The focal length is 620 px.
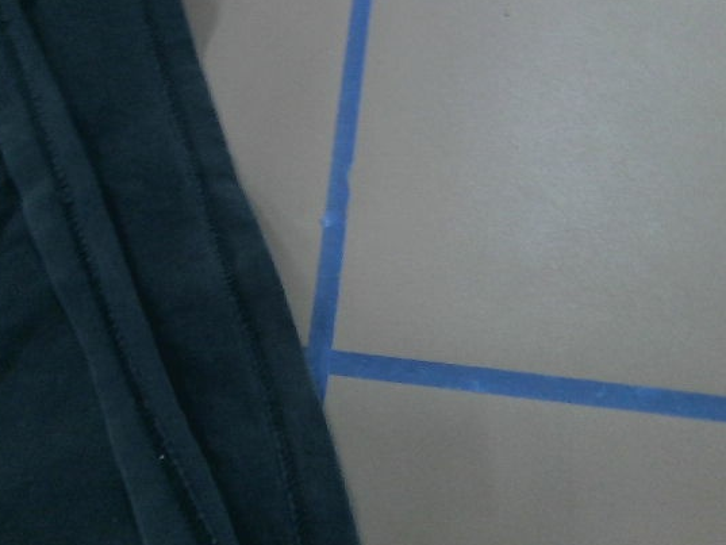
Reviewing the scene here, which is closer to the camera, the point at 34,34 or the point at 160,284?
the point at 160,284

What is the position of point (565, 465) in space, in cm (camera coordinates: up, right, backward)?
(-7.0, 7.3, -23.1)

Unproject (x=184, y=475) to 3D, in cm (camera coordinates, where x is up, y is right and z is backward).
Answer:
(-7.1, -6.3, -22.0)

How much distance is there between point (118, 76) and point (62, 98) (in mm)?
27

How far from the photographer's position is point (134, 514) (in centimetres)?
21.8

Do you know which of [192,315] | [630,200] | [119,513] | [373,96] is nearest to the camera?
[119,513]

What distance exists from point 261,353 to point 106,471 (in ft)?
0.22

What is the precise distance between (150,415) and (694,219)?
23.4 cm

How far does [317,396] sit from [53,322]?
0.353 ft

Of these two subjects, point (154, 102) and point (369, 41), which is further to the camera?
point (369, 41)

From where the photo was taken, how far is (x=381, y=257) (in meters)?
0.26

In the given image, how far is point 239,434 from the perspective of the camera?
227 millimetres

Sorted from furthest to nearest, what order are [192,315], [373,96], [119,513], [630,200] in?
[373,96]
[630,200]
[192,315]
[119,513]

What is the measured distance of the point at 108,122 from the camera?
0.911 ft

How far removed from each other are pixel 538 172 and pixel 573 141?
2.4 centimetres

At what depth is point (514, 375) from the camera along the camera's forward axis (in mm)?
243

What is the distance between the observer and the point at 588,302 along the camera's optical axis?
0.25 meters

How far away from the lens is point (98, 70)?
0.29 meters

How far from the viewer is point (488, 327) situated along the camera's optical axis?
25.0 cm

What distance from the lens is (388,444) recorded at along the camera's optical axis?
0.766 ft

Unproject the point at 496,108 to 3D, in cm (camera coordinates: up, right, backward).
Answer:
(7.6, 6.2, -29.1)

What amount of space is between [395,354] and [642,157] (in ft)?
0.47

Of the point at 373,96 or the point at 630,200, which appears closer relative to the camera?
the point at 630,200
